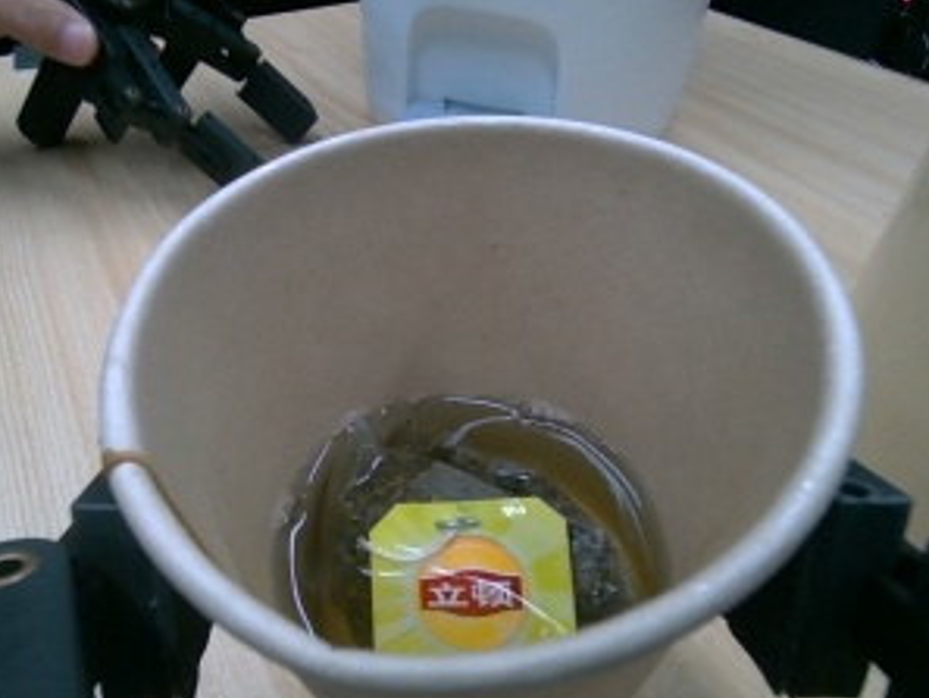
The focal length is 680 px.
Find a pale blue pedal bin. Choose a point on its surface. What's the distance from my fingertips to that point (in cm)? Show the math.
Where the fingertips would meet: at (446, 408), depth ≈ 11.2 cm
Pale blue pedal bin: at (530, 48), depth ≈ 30.3 cm
Ahead = object depth − fingertip depth = 30.3 − 11.2 = 19.1 cm
Right of the fingertips ≈ 5.2 cm
Down from the fingertips ≈ -15.0 cm
Distance = √(ahead² + right² + down²) = √(19.1² + 5.2² + (-15.0)²) = 24.8 cm
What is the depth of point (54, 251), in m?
0.292
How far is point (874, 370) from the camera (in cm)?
15.7
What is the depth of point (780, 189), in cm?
33.4
